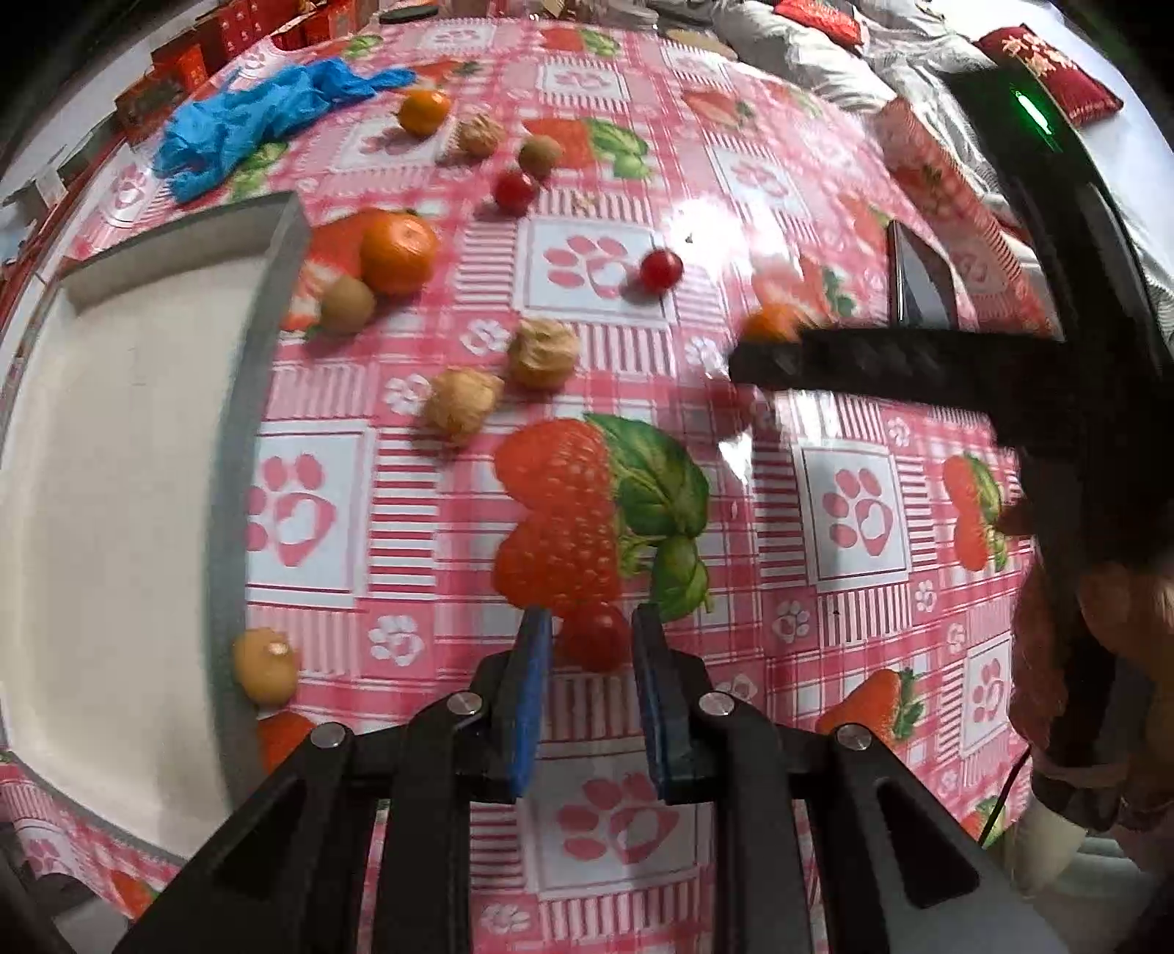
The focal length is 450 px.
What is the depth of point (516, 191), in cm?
18.8
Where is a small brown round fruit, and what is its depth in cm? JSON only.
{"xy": [263, 654], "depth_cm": 11.6}
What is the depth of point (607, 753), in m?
0.15
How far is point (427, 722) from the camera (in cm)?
7.2
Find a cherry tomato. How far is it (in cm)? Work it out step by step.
Pixel: (593, 641)
Opposite edges: (585, 669), (609, 604)
Span in pixels = √((609 - 585)² + (669 - 604)²) = 69 px
Actual span ≈ 2.6 cm
Distance from the camera = focal length × actual span / span in pixels = 450 × 2.6 / 69 = 17.0 cm
